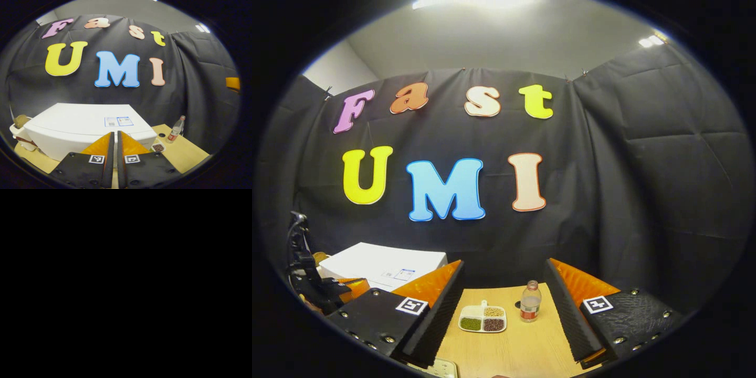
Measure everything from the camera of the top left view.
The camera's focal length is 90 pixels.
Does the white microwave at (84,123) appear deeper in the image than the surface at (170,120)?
nope

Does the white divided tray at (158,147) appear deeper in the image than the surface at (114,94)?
nope

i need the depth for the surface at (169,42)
The surface at (169,42) appears at a camera distance of 83.3 centimetres.

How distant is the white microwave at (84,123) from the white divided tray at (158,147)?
The actual distance between the white divided tray at (158,147) and the white microwave at (84,123) is close to 47.9 centimetres.

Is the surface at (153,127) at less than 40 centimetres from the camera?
nope

